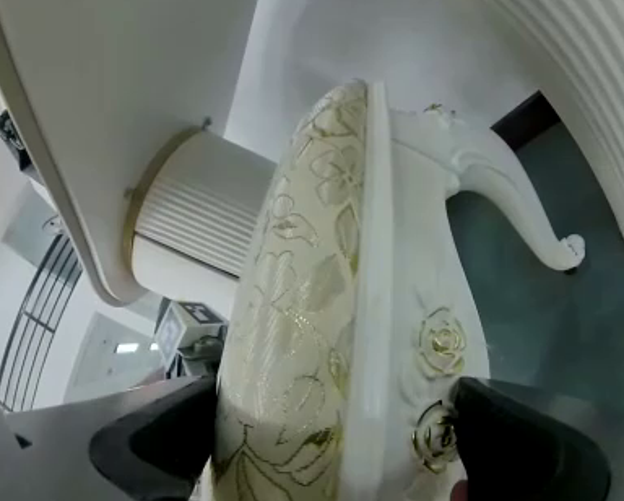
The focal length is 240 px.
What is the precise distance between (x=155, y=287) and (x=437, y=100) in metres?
0.79

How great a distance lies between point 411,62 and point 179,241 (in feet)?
2.05

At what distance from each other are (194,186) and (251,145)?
1.692 feet

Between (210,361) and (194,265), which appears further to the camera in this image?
(194,265)

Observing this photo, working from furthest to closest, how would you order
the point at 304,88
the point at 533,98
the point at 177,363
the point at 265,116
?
the point at 265,116
the point at 304,88
the point at 533,98
the point at 177,363

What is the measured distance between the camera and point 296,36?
497mm

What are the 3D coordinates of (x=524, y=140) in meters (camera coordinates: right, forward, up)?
(0.549, 0.489, 0.299)

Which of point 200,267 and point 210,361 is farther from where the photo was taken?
point 200,267

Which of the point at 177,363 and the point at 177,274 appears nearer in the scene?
the point at 177,363

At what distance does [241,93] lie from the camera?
0.68m

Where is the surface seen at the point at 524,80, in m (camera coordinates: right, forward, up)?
(0.468, 0.382, 0.396)

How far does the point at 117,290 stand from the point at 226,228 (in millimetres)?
302

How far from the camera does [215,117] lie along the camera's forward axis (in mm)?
583

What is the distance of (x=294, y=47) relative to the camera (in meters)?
0.52

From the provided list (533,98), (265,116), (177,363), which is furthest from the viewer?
(265,116)

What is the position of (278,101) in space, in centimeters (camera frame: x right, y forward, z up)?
(-10.3, 67.6, 44.1)

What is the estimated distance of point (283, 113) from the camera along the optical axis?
70.9 cm

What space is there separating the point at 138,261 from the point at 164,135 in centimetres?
24.2

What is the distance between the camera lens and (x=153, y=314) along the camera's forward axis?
343.8 cm

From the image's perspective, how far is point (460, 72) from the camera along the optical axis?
0.44 m

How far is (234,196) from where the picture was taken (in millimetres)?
441

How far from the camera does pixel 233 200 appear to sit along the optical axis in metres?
0.44

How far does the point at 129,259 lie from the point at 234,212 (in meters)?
0.24
